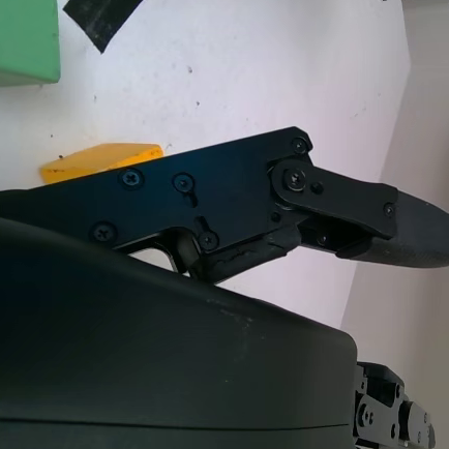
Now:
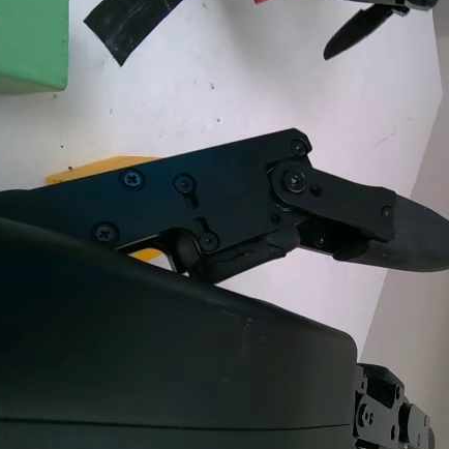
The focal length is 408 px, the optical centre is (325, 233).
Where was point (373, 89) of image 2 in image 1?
[345, 66]
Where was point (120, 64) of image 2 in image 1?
[101, 51]
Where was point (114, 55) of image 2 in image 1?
[94, 42]
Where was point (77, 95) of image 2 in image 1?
[61, 84]
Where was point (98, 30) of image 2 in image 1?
[78, 17]
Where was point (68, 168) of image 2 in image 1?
[59, 156]
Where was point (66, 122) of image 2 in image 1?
[53, 111]
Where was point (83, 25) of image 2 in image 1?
[62, 13]
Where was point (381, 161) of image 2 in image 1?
[354, 137]
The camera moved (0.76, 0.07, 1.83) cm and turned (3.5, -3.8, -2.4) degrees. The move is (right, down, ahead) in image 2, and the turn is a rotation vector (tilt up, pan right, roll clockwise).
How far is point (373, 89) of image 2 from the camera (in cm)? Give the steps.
In image 1: (345, 66)
Lens distortion: small
With the camera's turn undone = (345, 66) rotated by (-3.5, 3.8, 2.4) degrees = (378, 95)
Disparity in y = 95 − 89 = 6 px, too small to triangulate
Depth by eye ≈ 56.6 cm
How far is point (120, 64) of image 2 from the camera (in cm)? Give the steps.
In image 1: (101, 51)
Lens distortion: small
With the camera's turn undone = (101, 51) rotated by (-3.5, 3.8, 2.4) degrees = (147, 77)
Disparity in x = 147 − 120 = 27 px
Pixels from centre = 147 − 325 = -178 px
Depth = (focal length × move right − pixels from centre × move ahead) ÷ disparity = (408 × 0.76 − (-178) × 1.83) ÷ 27 = (310.08 − (-325.74)) ÷ 27 = 635.82 ÷ 27 = 23.5 cm
